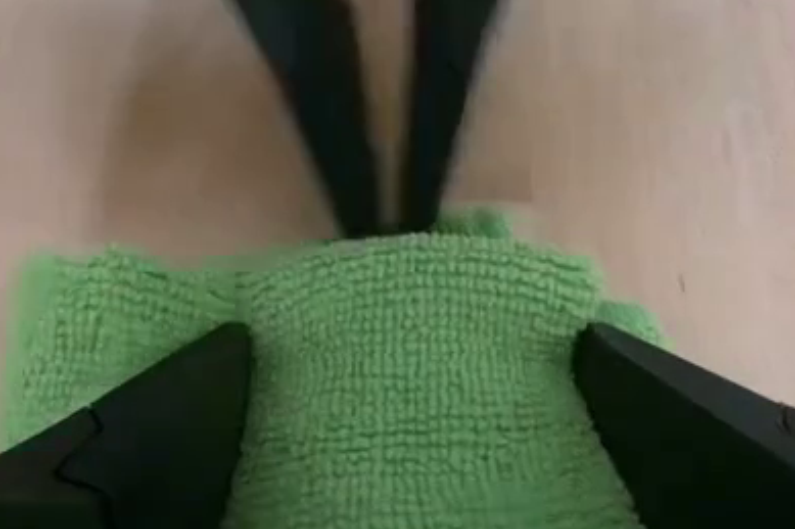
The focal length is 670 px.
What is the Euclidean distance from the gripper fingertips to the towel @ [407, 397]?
About 1.1 cm.
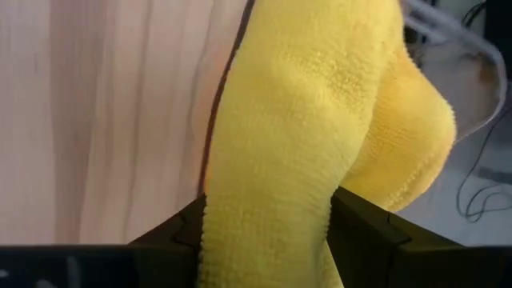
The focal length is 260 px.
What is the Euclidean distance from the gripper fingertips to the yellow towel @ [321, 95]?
About 4.5 cm.
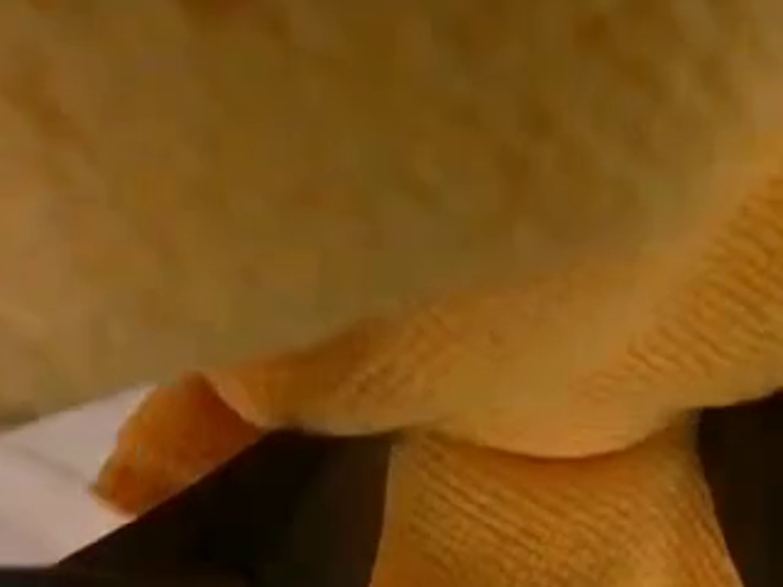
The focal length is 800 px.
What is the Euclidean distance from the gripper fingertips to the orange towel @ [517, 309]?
About 3.3 cm.
